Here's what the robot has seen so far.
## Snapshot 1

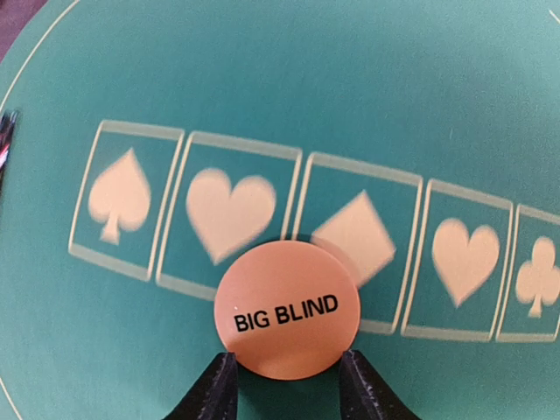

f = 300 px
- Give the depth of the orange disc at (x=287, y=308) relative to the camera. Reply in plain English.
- The depth is 0.090 meters.
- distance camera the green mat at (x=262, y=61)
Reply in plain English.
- I'd estimate 0.108 meters.
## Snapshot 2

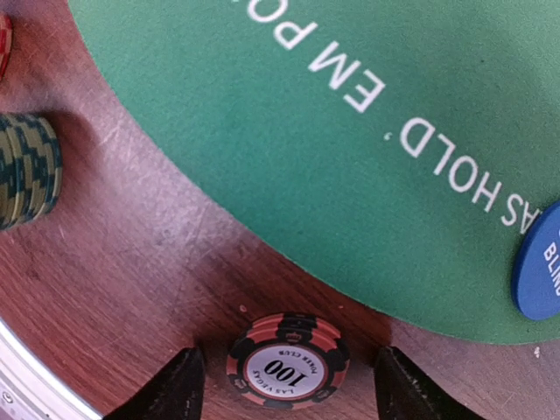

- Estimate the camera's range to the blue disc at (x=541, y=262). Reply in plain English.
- I'd say 0.075 meters.
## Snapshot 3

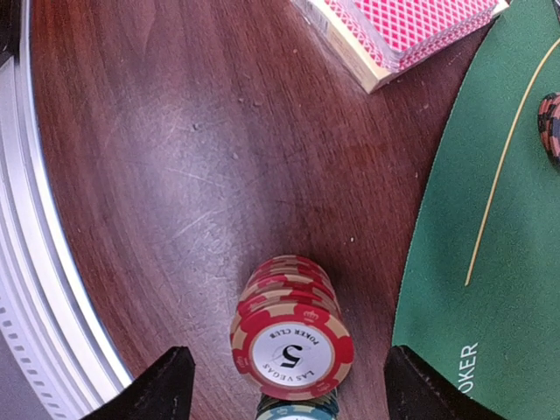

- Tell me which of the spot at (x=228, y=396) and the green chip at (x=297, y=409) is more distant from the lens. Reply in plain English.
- My answer is the spot at (x=228, y=396).
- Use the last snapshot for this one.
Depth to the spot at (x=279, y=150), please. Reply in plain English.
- About 0.127 meters.
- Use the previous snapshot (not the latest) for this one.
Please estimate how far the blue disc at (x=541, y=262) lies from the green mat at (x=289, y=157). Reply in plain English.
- ~0.094 meters
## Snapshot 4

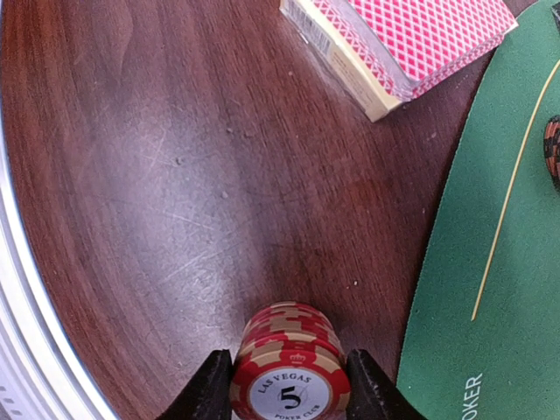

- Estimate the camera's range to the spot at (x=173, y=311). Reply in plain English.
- The spot at (x=173, y=311) sits about 0.117 meters away.
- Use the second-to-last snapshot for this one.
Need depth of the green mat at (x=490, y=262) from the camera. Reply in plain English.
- Approximately 0.124 meters.
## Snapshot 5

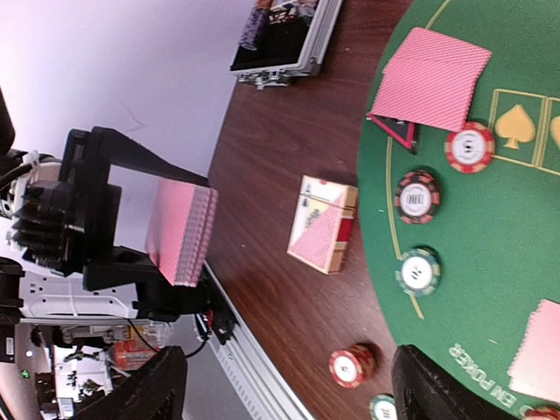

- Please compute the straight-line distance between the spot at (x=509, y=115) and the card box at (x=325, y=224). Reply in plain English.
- About 0.199 meters.
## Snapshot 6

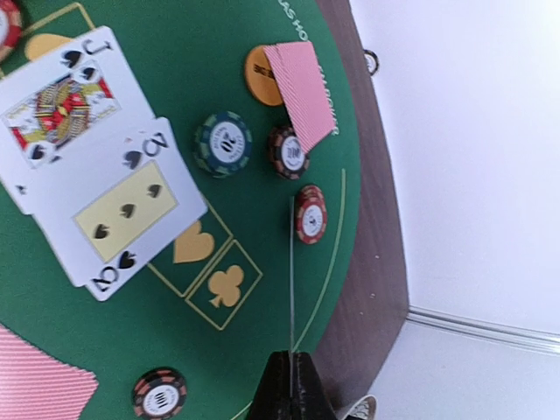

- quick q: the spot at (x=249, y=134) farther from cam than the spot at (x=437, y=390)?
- No
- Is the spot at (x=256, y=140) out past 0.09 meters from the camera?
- Yes
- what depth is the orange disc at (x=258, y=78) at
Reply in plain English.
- The orange disc at (x=258, y=78) sits about 0.202 meters away.
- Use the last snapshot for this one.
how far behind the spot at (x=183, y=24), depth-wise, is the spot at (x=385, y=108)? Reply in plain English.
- 0.248 meters.
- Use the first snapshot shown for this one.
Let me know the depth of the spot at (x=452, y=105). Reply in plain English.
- Roughly 0.104 meters.
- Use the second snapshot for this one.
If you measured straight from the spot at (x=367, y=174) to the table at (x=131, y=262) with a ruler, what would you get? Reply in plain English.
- I'd say 0.078 meters.
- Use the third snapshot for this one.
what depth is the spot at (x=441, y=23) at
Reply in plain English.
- It's about 0.082 meters away.
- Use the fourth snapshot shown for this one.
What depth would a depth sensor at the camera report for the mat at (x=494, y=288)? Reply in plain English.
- About 0.115 meters.
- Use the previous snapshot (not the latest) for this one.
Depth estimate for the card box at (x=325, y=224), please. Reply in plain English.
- 0.297 meters from the camera.
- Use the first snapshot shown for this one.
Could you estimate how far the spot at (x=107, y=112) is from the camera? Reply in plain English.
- Around 0.109 meters.
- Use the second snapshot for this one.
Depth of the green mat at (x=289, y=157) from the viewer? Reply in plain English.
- Somewhere near 0.076 meters.
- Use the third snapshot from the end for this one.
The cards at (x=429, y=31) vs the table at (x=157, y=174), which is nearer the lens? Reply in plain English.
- The cards.
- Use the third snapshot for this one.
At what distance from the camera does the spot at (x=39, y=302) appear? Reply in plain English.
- Approximately 0.145 meters.
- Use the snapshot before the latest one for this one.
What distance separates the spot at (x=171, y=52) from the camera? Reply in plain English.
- About 0.492 meters from the camera.
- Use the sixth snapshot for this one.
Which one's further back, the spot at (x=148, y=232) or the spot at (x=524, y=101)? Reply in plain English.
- The spot at (x=524, y=101) is more distant.
